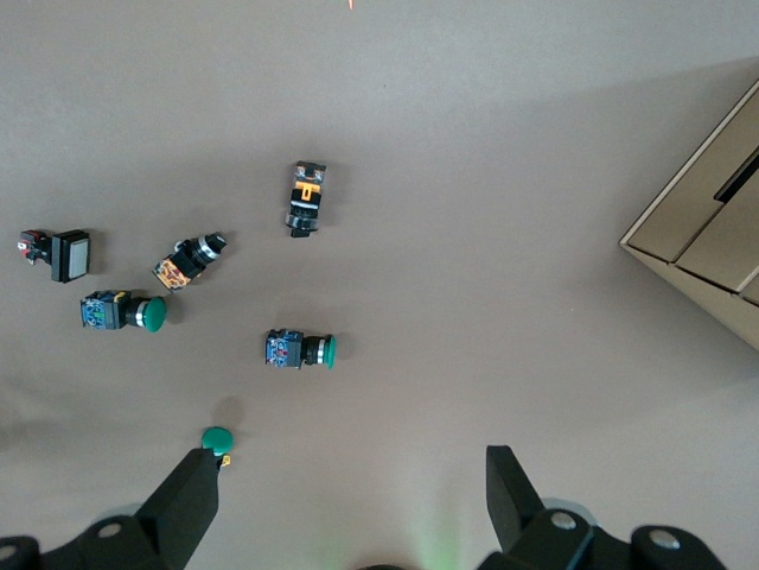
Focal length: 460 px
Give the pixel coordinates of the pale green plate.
not in this picture
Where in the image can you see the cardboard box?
712,248
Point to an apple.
apple not visible
